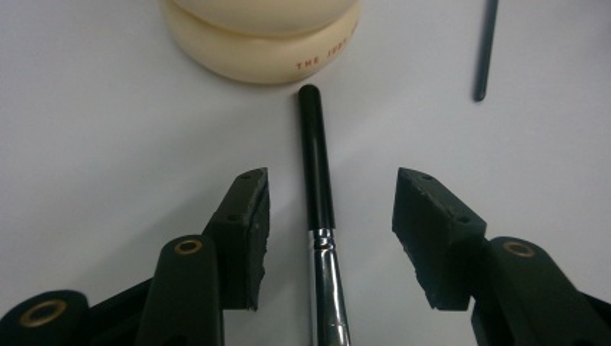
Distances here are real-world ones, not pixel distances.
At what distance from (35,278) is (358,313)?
129mm

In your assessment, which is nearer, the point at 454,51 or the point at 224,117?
the point at 224,117

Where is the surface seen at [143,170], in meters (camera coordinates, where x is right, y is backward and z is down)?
(-0.073, -0.141, -0.001)

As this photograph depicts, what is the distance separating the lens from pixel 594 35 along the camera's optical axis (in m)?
0.212

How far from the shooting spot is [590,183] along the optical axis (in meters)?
0.171

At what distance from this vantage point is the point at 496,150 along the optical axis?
170mm

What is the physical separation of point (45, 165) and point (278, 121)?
10.5 cm

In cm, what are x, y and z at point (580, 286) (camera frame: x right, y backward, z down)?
(13.3, -15.0, 5.5)

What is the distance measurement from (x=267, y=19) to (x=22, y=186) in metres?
0.124

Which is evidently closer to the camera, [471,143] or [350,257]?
[350,257]

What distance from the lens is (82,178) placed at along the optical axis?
0.446ft

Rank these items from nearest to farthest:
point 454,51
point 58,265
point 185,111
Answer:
point 58,265 < point 185,111 < point 454,51

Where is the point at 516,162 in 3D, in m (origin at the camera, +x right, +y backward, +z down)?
(0.115, -0.169, -0.006)

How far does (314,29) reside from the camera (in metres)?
0.137

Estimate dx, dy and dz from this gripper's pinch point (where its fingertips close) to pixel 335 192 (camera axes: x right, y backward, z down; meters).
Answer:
(0.004, -0.036, 0.002)

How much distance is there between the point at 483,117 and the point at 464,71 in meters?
0.031

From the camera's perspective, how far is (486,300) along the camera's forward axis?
67 mm

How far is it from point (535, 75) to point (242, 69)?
17.8 centimetres

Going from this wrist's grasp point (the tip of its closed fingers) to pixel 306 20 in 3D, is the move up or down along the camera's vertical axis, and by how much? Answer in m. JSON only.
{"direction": "up", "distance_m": 0.068}

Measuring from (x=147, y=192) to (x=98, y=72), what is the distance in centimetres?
6.9

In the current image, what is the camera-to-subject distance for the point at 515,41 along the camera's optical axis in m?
0.200

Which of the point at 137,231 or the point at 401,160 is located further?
the point at 401,160

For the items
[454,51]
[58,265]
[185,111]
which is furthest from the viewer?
[454,51]

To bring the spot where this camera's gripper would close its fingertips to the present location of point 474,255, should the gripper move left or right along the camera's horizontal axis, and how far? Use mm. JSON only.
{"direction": "right", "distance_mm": 29}

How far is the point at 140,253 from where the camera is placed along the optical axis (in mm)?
129

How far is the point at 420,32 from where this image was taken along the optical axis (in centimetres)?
19.2

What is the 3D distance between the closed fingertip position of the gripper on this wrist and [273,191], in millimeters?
40
